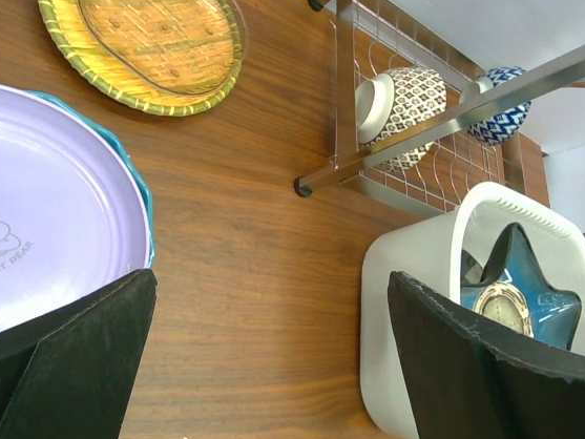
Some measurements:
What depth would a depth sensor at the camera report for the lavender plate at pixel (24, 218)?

10.8 inches

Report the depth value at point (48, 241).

11.0 inches

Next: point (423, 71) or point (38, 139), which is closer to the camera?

point (38, 139)

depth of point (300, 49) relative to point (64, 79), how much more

6.8 inches

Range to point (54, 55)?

12.7 inches

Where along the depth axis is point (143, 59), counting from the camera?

14.0 inches

